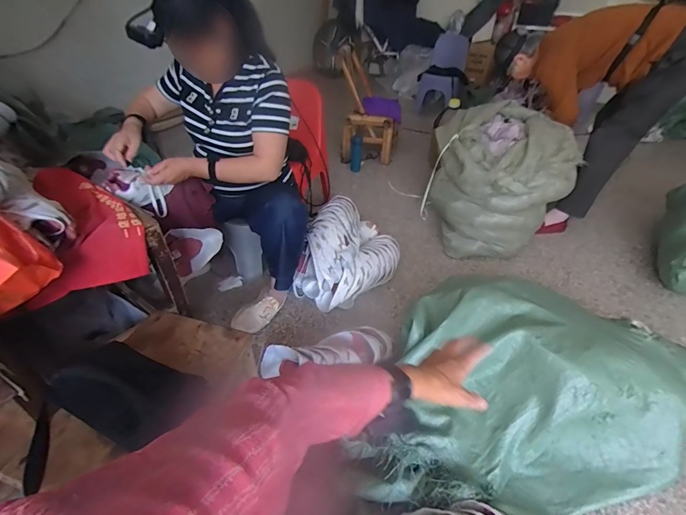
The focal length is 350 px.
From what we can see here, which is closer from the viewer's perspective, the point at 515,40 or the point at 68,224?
the point at 68,224

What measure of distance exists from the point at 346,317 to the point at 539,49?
1550 millimetres

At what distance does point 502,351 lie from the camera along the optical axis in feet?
2.939

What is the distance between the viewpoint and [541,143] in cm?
140.1

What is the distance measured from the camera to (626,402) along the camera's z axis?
31.22 inches

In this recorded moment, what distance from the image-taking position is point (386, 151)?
7.368 feet

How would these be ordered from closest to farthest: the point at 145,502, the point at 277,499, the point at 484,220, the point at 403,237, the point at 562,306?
the point at 145,502
the point at 277,499
the point at 562,306
the point at 484,220
the point at 403,237

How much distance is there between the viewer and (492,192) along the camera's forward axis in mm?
1354

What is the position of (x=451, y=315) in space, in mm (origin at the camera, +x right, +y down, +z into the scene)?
(298, 159, 952)

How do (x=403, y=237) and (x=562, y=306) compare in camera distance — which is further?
(x=403, y=237)

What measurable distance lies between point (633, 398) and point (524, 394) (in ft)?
0.733

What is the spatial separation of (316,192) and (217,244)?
2.009 feet

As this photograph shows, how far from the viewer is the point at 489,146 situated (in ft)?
4.730

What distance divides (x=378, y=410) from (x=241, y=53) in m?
1.165

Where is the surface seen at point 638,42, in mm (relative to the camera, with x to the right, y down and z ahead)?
(1194, -867, 1407)

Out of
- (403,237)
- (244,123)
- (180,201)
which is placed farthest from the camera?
(403,237)

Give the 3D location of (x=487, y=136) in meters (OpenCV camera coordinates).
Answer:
(0.638, -0.534, 1.541)

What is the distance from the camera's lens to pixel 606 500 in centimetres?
79.7

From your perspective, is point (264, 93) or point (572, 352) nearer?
point (572, 352)

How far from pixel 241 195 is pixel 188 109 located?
1.033 feet

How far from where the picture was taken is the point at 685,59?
1344 mm

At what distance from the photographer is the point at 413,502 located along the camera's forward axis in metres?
0.750

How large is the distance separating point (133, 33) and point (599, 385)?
151.4cm
